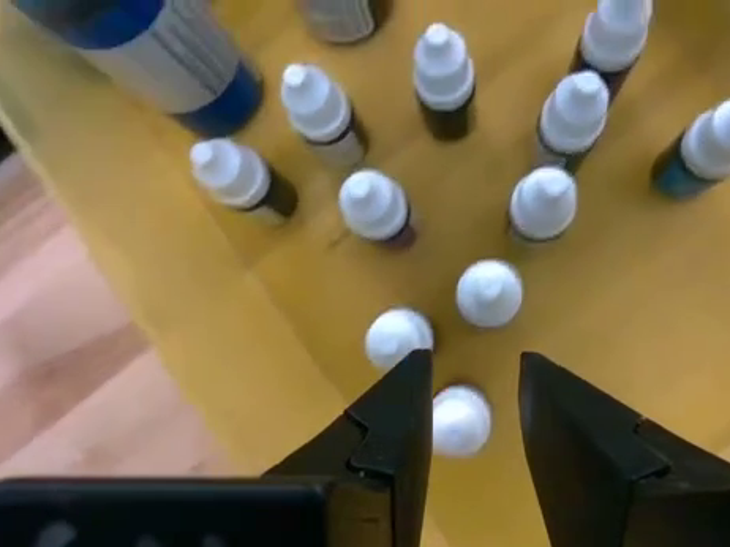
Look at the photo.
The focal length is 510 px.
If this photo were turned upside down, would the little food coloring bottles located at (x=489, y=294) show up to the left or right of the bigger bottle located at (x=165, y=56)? left
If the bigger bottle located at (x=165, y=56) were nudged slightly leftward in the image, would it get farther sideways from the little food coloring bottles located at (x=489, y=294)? yes
